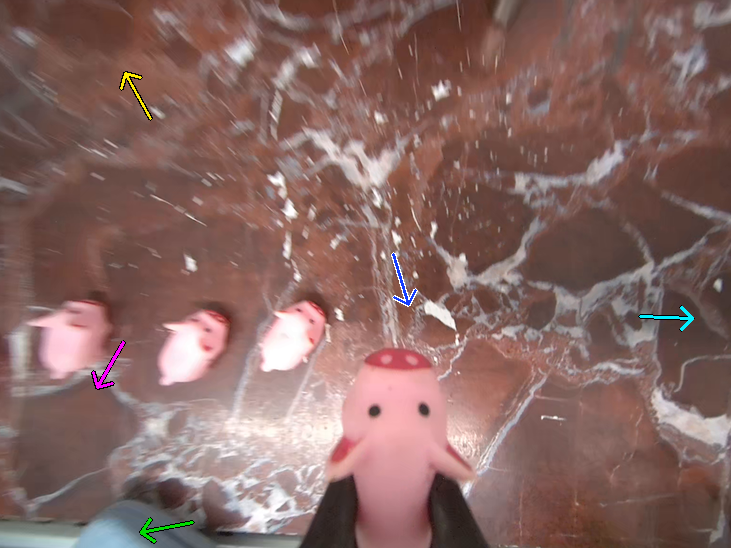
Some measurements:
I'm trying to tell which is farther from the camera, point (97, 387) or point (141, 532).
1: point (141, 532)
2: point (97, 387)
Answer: 2: point (97, 387)
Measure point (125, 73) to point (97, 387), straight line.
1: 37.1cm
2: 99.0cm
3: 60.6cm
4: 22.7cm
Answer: 4: 22.7cm
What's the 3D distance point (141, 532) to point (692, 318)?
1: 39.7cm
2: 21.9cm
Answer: 1: 39.7cm
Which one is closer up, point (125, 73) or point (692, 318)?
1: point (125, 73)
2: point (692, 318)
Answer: 2: point (692, 318)
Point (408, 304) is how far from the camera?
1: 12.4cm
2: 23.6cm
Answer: 2: 23.6cm
